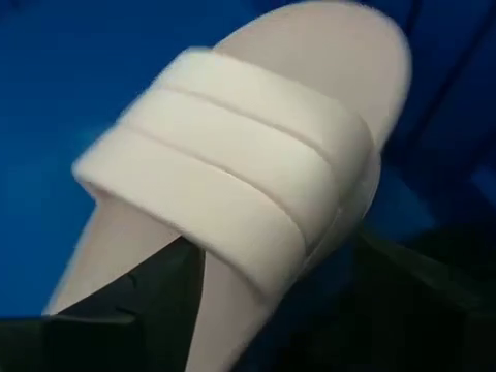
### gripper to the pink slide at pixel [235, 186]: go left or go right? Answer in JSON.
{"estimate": "left"}

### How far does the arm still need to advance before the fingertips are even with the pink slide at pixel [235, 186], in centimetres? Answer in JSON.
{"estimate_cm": 0.9}

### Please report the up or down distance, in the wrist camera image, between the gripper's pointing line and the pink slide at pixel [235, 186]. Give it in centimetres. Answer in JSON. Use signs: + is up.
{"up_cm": 1.6}

